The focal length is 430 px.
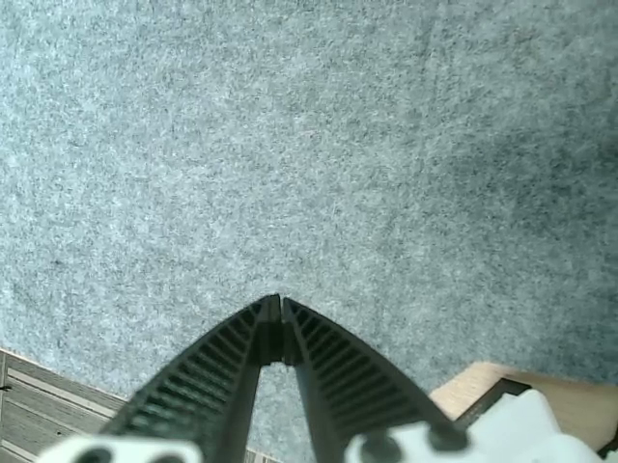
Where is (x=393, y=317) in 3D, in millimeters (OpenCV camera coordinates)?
(45, 44, 227)

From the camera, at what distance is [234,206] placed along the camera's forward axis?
0.25m

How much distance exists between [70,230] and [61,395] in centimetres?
109.7

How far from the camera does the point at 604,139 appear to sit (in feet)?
0.63

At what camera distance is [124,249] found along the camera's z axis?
0.918ft

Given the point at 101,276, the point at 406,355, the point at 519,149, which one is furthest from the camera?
the point at 101,276

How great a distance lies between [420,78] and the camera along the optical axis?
214 mm

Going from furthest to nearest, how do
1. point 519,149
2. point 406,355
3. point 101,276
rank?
point 101,276, point 406,355, point 519,149

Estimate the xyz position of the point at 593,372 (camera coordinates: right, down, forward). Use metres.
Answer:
(0.129, 0.063, 0.197)

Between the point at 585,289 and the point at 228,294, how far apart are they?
0.18 meters

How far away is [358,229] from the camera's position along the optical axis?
0.753 ft

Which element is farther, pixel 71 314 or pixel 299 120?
pixel 71 314

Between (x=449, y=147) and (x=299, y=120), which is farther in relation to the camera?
(x=299, y=120)

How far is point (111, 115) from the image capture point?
0.28 metres

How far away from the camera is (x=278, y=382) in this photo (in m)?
0.25

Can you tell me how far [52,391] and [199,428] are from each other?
4.400 feet

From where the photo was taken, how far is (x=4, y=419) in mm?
1261

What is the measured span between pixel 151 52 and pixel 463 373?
9.89 inches

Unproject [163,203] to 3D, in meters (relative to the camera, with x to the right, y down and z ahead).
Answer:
(-0.088, -0.018, 0.268)

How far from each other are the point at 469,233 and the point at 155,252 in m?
0.18

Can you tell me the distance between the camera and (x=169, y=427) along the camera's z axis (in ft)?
0.26

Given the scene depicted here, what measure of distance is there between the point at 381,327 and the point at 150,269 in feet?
0.48
